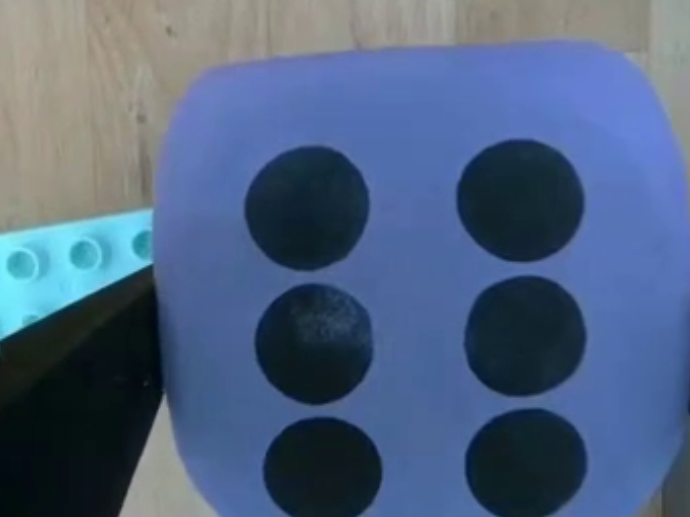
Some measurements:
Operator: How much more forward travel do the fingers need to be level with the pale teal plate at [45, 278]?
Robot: 1.8 inches
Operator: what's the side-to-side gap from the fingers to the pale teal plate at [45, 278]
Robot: 3.4 inches left
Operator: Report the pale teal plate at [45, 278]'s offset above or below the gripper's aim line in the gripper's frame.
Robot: 1.0 inches down
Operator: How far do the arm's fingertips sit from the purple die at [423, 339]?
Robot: 0.8 inches
